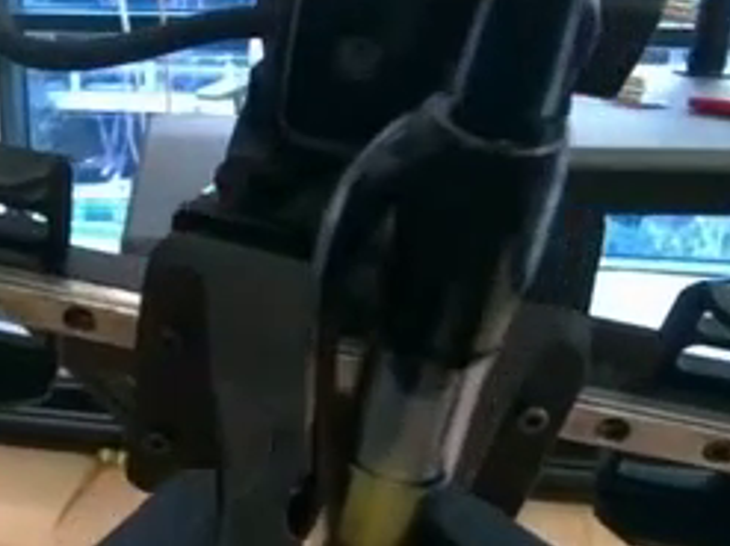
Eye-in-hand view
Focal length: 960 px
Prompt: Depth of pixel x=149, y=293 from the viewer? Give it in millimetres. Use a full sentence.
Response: Pixel x=149, y=293 appears at a camera distance of 158 millimetres.

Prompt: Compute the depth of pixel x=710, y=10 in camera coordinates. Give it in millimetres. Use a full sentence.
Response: From where the picture was taken, pixel x=710, y=10 is about 1388 millimetres away.

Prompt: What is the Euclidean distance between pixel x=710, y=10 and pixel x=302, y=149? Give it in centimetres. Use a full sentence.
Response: Measured point to point, pixel x=710, y=10 and pixel x=302, y=149 are 133.1 centimetres apart.

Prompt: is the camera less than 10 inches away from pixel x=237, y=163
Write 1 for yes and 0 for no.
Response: 1

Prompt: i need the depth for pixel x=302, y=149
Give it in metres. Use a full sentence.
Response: In this image, the depth of pixel x=302, y=149 is roughly 0.181 metres.

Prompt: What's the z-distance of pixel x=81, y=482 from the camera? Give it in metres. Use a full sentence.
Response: In camera coordinates, pixel x=81, y=482 has a depth of 0.562 metres.

